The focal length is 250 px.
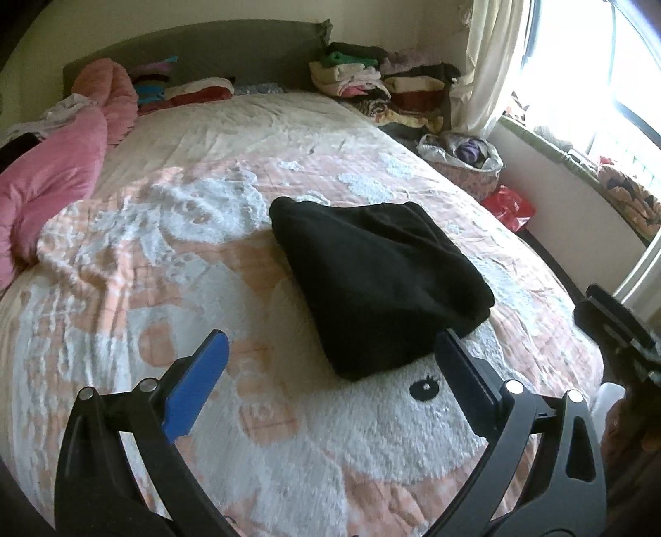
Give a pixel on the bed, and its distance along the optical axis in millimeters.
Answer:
[207,289], 270 millimeters

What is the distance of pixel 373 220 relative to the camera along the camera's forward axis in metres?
0.327

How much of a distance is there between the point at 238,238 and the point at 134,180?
15.52 inches

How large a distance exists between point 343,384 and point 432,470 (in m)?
0.123

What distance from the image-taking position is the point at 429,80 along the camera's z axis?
135.7 cm

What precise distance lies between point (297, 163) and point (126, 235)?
40.4 cm

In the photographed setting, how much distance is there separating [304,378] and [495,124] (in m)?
1.948

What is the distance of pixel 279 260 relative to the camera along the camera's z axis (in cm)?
31.9

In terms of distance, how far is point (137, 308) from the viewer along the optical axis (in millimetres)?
231

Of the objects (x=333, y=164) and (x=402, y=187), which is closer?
(x=402, y=187)

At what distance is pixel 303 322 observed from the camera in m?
0.261

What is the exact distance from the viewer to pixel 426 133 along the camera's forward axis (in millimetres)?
1485

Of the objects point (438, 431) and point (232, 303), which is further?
point (232, 303)

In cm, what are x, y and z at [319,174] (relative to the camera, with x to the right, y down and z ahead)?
(-2.3, -19.1, 52.5)

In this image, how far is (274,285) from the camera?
290 millimetres

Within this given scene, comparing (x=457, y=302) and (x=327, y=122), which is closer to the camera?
(x=457, y=302)

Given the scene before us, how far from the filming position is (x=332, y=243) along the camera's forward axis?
0.264m

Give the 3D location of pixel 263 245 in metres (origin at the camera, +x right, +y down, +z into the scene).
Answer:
(-0.090, -0.024, 0.336)
